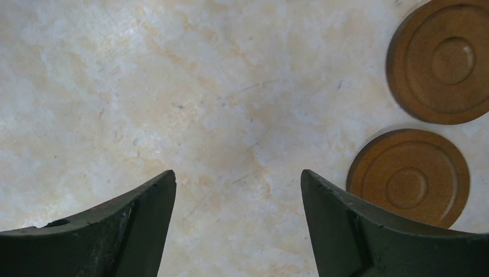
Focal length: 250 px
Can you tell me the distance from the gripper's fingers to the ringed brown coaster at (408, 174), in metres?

About 0.174 m.

